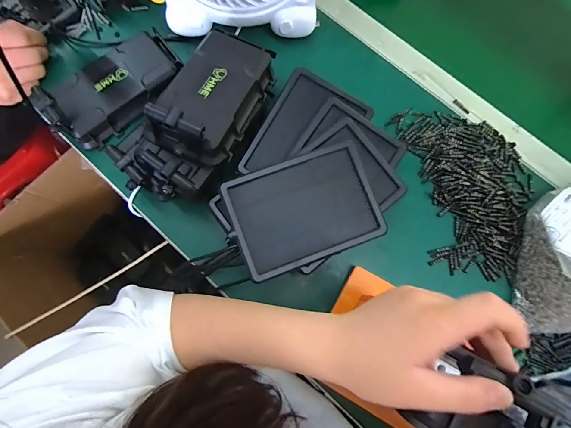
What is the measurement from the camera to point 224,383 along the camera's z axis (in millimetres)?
251

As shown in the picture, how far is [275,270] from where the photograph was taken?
1.144ft

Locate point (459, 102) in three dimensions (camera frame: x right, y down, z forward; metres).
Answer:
(0.242, -0.156, 0.468)

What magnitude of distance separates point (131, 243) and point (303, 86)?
3.036 ft

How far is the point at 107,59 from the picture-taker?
0.421 m

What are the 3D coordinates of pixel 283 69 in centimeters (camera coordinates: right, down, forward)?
(-0.4, -19.7, 44.1)

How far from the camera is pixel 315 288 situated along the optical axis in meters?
0.414

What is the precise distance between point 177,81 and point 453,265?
0.400 metres

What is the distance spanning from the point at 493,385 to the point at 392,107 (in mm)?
360

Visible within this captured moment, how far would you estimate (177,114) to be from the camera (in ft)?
1.015

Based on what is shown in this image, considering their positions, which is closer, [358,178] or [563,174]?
[358,178]

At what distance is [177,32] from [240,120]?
196 millimetres

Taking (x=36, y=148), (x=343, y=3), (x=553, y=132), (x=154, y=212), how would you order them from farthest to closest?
(x=36, y=148), (x=553, y=132), (x=343, y=3), (x=154, y=212)

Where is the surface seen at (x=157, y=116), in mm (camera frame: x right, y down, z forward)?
(-128, -97, 315)

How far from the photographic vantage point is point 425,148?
1.471 feet

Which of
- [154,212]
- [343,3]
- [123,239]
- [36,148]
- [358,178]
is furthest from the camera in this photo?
[123,239]

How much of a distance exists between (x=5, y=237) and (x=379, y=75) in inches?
36.81

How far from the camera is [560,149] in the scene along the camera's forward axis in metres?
0.579

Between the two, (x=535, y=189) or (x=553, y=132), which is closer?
(x=535, y=189)

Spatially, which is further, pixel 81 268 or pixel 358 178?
pixel 81 268

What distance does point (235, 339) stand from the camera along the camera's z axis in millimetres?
279

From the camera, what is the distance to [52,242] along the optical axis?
3.190ft

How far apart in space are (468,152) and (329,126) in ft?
0.651
